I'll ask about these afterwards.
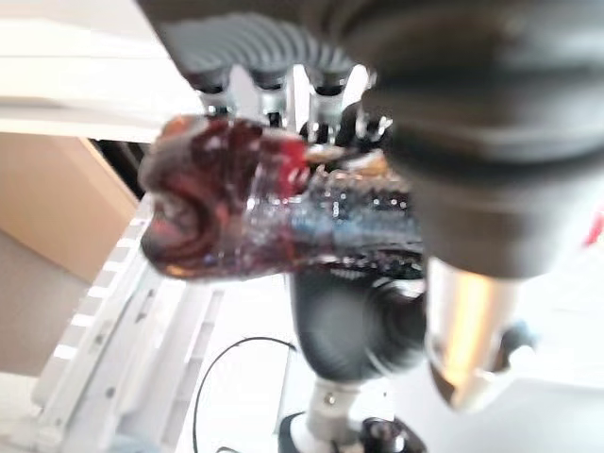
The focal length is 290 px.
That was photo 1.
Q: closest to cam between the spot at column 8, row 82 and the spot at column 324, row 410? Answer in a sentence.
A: Between the spot at column 8, row 82 and the spot at column 324, row 410, the one more in the foreground is the spot at column 324, row 410.
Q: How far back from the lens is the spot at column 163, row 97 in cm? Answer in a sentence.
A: The distance between the lens and the spot at column 163, row 97 is 25.7 cm.
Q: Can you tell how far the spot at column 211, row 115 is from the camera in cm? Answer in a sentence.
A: The distance from the camera to the spot at column 211, row 115 comes out to 10.3 cm.
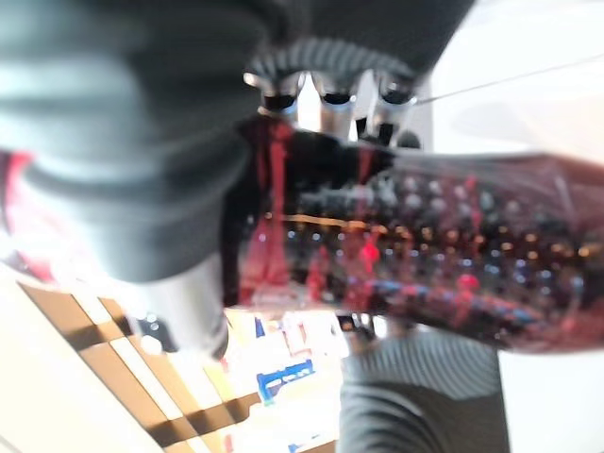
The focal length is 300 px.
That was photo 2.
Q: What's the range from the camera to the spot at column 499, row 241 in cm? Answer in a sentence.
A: The range from the camera to the spot at column 499, row 241 is 8.5 cm.
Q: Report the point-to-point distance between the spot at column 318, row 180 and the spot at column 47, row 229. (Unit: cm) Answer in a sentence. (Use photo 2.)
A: Taking depth into account, the spot at column 318, row 180 and the spot at column 47, row 229 are 7.6 cm apart.
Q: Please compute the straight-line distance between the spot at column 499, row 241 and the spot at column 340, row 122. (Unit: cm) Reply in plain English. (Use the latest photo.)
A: Straight-line distance, the spot at column 499, row 241 to the spot at column 340, row 122: 8.0 cm.
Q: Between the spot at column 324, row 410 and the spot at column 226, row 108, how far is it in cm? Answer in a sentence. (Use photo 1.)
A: A string stretched from the spot at column 226, row 108 to the spot at column 324, row 410 would measure 18.6 cm.
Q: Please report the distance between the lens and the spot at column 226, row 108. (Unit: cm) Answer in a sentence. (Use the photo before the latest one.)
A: Relative to the camera, the spot at column 226, row 108 sits at a depth of 12.4 cm.
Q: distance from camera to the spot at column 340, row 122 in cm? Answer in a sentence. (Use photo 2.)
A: The camera depth at the spot at column 340, row 122 is 13.2 cm.
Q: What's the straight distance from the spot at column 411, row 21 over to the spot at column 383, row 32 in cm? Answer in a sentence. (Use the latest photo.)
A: The 3D distance between the spot at column 411, row 21 and the spot at column 383, row 32 comes to 0.6 cm.
